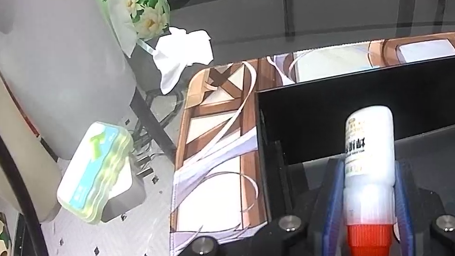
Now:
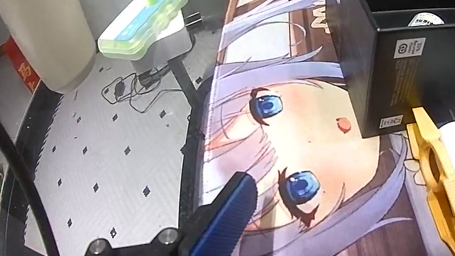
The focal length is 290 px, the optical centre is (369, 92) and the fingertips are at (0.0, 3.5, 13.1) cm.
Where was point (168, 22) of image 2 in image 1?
[117, 176]
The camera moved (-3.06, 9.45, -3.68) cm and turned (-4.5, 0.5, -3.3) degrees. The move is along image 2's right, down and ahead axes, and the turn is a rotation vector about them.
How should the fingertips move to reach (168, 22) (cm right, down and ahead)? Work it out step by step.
Match in image 1: (117, 176)
Lens distortion: too large to triangulate
Depth ≈ 18.3 cm
Right of the camera ≈ -15.8 cm
Down from the camera ≈ -5.5 cm
Offset = (right, down, depth) - fingertips = (-15.8, -5.5, 18.3) - (0.0, 3.5, 13.1) = (-15.8, -9.0, 5.2) cm
Between the fingers? no
